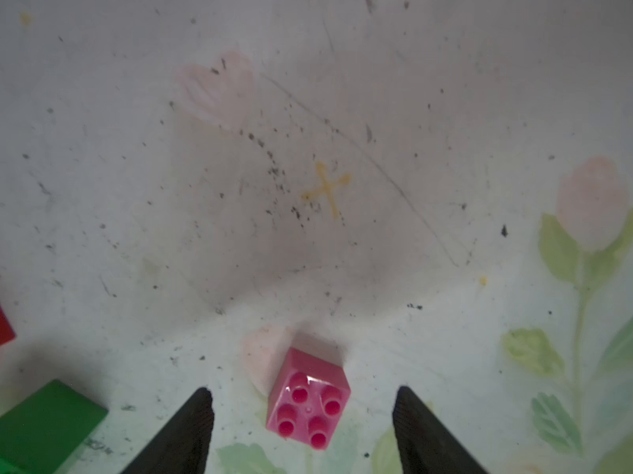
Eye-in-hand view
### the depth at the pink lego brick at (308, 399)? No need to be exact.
I'd say 12 centimeters.

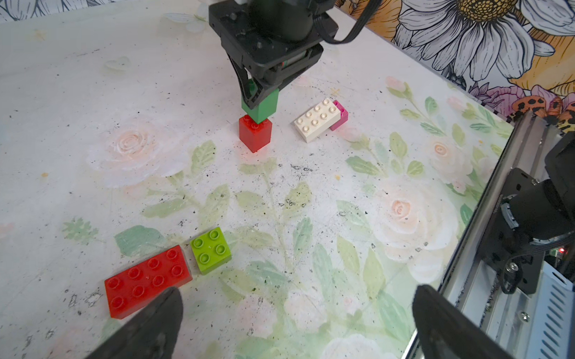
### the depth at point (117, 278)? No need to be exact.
I'd say 22 centimeters.

